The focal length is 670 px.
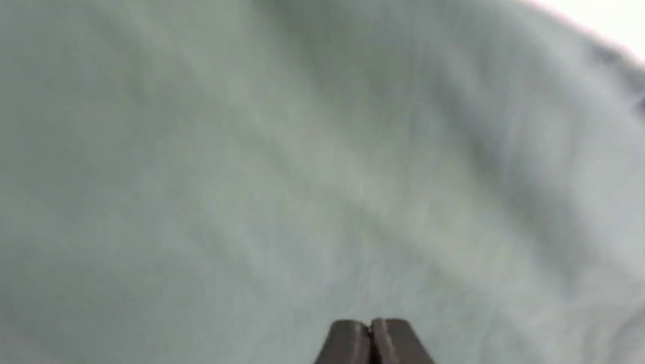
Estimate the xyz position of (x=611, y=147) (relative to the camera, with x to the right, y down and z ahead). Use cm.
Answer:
(9.5, -1.1, 21.8)

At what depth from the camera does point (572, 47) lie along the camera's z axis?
0.725ft

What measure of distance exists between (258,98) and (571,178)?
10.7 cm

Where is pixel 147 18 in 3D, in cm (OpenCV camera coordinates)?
(-5.9, -5.5, 23.1)

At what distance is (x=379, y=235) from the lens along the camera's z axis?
22.1 centimetres

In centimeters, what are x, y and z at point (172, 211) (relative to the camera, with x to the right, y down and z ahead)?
(-5.0, 1.0, 22.6)

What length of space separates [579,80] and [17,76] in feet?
0.597

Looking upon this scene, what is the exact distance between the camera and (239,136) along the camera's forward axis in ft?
0.743

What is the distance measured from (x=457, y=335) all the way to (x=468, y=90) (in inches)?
3.18

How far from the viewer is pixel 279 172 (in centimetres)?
22.5

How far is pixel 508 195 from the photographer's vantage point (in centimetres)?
21.9

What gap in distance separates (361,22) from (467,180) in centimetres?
6.4

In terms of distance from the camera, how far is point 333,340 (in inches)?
4.13

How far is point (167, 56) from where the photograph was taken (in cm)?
23.0

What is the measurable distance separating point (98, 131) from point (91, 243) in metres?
0.037

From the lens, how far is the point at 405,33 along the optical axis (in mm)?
225

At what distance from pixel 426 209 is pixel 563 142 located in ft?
0.164

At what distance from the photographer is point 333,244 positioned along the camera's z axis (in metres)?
0.222
